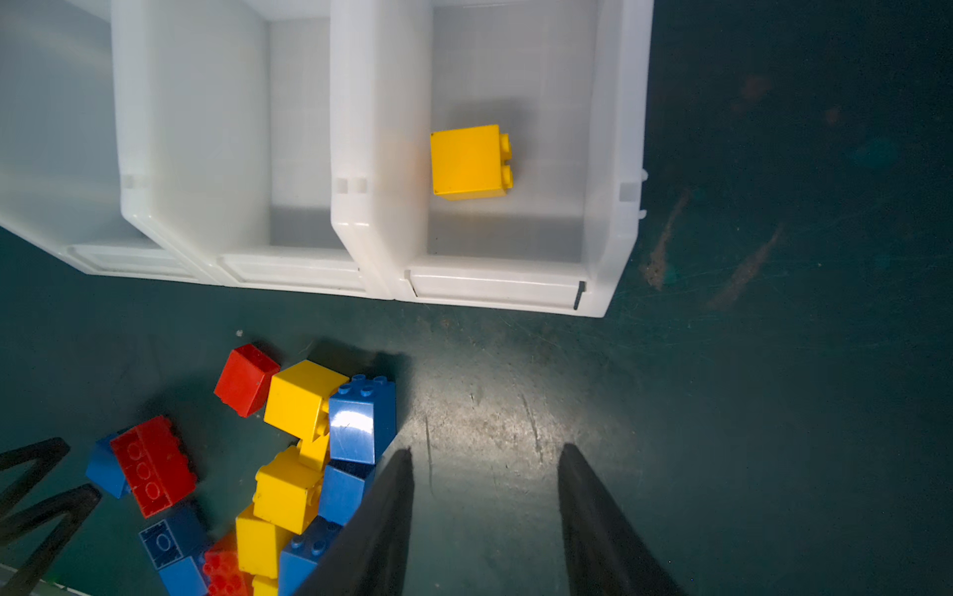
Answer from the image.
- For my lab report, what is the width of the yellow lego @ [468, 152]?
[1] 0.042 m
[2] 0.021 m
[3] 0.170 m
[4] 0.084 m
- [1]
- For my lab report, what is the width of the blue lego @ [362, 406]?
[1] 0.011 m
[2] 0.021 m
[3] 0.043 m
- [3]
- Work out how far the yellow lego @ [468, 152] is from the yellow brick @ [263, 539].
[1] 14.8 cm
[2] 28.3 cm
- [2]
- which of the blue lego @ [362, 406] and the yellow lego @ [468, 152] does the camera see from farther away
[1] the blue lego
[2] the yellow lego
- [1]
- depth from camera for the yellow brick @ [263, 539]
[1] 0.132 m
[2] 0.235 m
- [2]
